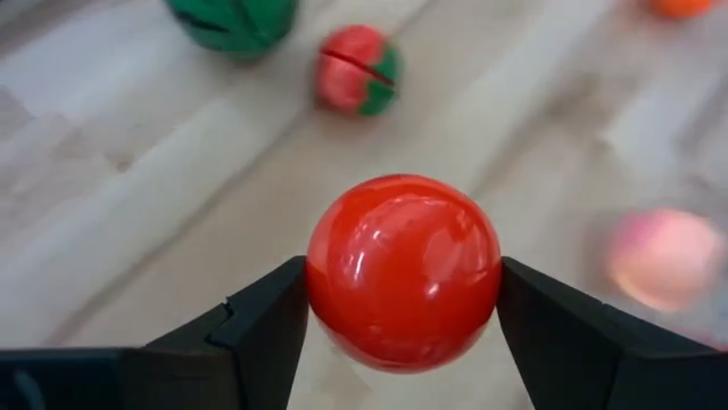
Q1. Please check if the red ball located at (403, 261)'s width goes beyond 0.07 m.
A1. no

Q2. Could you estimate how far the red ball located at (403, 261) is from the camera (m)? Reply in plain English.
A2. Measured from the camera, the red ball located at (403, 261) is 0.084 m away.

